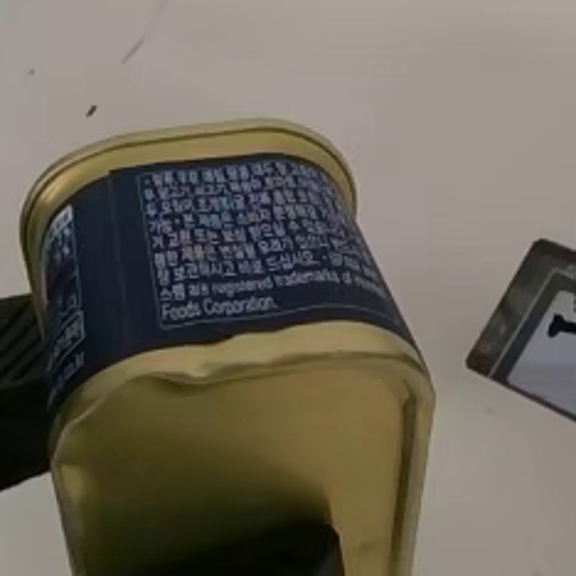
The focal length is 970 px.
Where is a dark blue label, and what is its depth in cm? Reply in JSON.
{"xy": [193, 252], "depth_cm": 13.3}
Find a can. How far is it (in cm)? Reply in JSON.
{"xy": [242, 387], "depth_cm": 12.2}
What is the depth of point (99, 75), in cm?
48.2
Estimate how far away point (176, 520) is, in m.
0.134
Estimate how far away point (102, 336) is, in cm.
12.5
